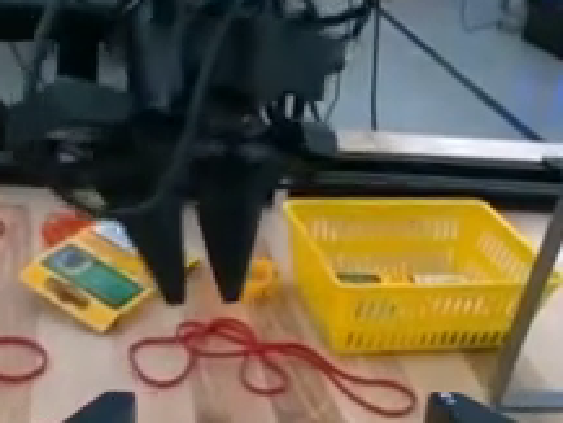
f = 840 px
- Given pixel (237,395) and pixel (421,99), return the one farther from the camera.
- Pixel (421,99).
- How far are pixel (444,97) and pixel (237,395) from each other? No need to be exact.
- 3.55 metres.
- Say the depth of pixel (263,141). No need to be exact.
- 0.44 metres.
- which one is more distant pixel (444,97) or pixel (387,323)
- Pixel (444,97).
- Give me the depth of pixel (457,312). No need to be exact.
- 0.52 metres.
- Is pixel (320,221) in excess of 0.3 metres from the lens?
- Yes.
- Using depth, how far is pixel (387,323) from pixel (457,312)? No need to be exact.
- 0.04 metres.
